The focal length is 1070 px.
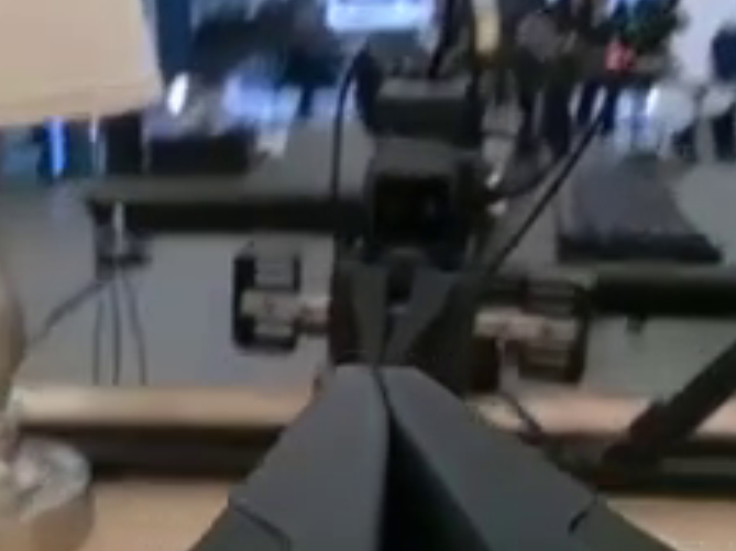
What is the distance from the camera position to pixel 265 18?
4.772 feet

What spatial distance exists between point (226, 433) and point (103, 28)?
36.2 cm

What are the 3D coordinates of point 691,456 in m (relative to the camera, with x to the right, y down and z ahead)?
(0.226, 0.127, 0.790)

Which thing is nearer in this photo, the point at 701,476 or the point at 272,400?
the point at 701,476

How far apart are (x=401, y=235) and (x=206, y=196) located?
65.8cm

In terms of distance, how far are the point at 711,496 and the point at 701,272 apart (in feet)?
1.218

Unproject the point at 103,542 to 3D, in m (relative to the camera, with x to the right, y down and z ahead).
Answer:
(-0.176, 0.177, 0.704)

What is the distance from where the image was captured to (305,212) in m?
1.184

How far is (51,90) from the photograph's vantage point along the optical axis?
0.567 meters

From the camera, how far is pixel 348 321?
0.543m

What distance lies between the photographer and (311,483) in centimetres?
7.9

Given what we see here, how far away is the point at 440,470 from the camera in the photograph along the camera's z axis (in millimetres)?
83

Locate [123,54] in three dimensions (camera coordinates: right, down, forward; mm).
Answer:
(-144, -130, 611)

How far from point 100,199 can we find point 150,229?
6.7 centimetres

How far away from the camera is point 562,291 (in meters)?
0.543

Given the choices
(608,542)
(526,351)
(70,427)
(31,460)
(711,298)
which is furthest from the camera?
(711,298)

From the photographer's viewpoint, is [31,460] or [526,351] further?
[31,460]

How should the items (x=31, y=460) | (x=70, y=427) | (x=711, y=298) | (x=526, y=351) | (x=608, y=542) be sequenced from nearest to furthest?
(x=608, y=542)
(x=526, y=351)
(x=31, y=460)
(x=70, y=427)
(x=711, y=298)

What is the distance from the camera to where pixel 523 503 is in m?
0.076

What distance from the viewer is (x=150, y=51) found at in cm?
64.6

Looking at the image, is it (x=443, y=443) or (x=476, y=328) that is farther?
(x=476, y=328)

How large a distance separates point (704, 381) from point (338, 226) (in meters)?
0.515

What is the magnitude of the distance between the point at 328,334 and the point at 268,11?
100.6 centimetres
